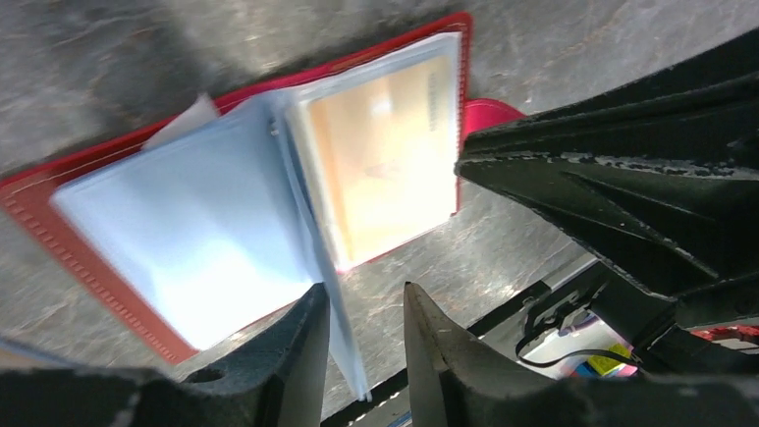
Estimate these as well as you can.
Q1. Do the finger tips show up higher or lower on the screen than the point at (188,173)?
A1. Lower.

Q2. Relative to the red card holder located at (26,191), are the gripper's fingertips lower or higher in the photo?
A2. Lower.

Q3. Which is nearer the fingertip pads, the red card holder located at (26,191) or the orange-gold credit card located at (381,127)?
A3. The orange-gold credit card.

